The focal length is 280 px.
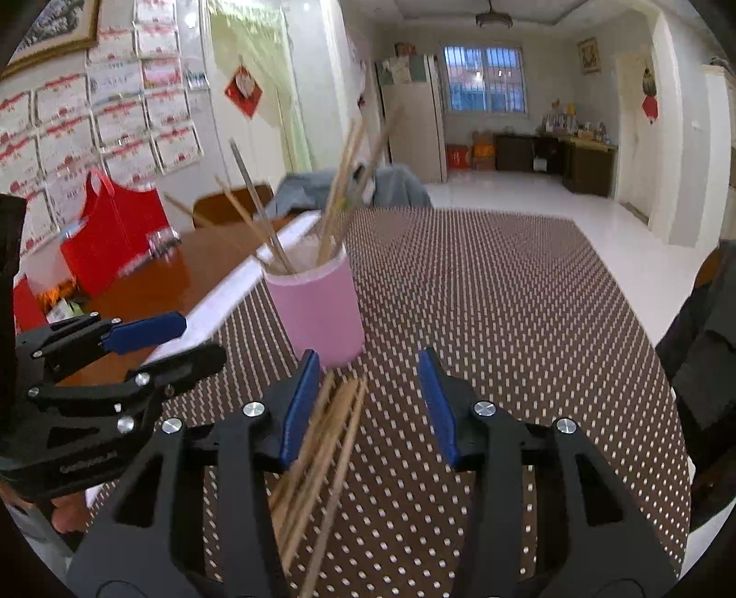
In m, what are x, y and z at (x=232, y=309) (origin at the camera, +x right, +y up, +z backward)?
(-0.204, -0.040, -0.387)

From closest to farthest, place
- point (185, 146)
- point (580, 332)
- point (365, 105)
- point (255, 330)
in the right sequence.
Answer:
point (580, 332), point (255, 330), point (185, 146), point (365, 105)

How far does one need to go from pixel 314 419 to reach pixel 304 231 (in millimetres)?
456

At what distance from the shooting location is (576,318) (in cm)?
28.0

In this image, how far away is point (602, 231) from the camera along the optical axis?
1.923 m

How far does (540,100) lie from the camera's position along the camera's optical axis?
10.722 feet

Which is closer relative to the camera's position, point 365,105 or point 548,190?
point 365,105

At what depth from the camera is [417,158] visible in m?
3.427

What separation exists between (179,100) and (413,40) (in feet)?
13.213

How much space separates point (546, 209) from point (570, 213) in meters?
0.271

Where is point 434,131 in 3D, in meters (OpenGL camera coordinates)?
(0.813, 1.912, -3.176)

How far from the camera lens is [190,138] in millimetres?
1050

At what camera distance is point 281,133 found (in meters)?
1.963

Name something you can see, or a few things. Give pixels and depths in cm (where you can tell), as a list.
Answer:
- red bag (110,230)
- wooden table (152,276): 58.4 cm
- grey cloth (395,188): 71.0 cm
- cup (317,313): 24.3 cm

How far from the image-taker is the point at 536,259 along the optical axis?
399 millimetres

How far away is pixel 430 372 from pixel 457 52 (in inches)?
195.78

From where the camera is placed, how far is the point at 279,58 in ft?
5.207

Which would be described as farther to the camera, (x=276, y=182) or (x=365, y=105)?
(x=365, y=105)
